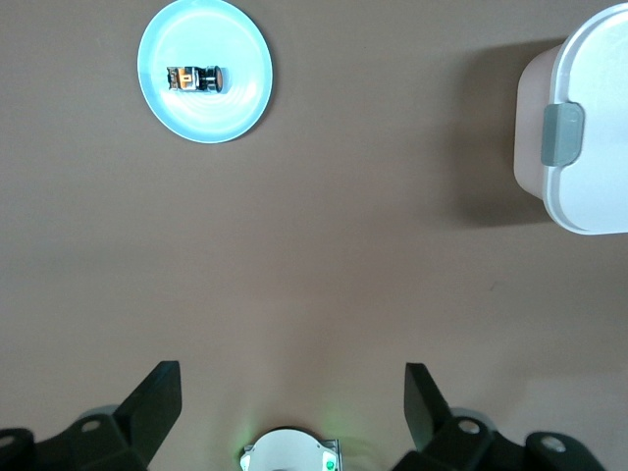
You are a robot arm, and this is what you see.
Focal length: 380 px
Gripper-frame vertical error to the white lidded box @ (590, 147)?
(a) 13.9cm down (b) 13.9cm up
b
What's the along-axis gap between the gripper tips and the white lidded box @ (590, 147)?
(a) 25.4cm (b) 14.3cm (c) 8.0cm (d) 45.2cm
a
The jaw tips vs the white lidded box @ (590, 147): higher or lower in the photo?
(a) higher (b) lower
b
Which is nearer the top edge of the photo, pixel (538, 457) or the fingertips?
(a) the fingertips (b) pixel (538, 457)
a
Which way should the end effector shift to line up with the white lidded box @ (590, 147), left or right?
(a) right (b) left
a
